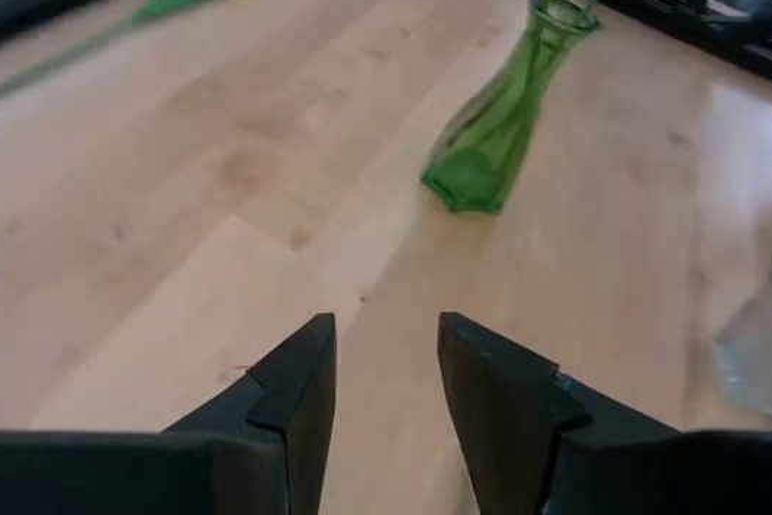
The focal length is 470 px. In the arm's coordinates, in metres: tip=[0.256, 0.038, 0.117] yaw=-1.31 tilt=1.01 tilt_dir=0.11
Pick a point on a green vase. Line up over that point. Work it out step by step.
Green vase: pixel (501, 116)
Spot straight below the gripper: (301, 470)
Offset right in the image ≈ 0.094 m
Offset up in the image ≈ 0.181 m
Image right, in the arm's axes = (cos(yaw), sin(yaw)) = (cos(-1.31), sin(-1.31)) = (0.258, -0.966)
Image up, in the arm's axes = (-sin(yaw), cos(yaw)) = (0.966, 0.258)
Move = offset right * image right + offset up * image up = 0.094 * (0.258, -0.966) + 0.181 * (0.966, 0.258) = (0.199, -0.044) m
Target = tip + move = (0.256, 0.038) + (0.199, -0.044) = (0.455, -0.006) m
Distance to move = sqrt(0.199^2 + (-0.044)^2) = 0.204 m
Already lined up (within 0.02 m)? 0.204 >= 0.02, so no
